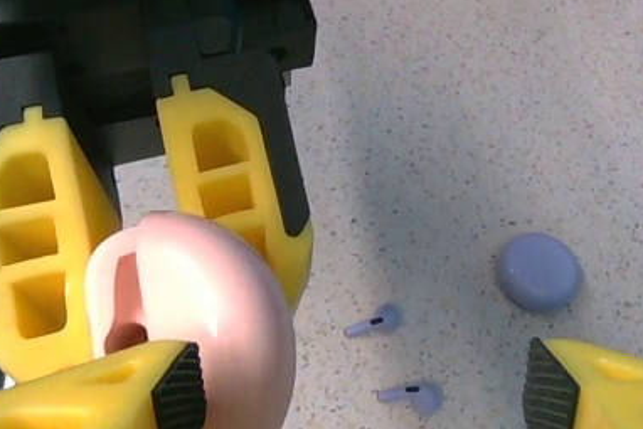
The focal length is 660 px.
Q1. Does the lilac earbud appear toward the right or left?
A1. right

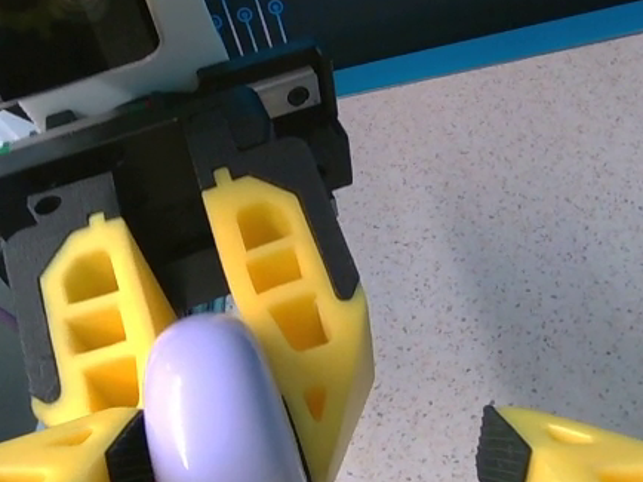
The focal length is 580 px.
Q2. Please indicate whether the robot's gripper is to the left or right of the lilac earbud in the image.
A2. right

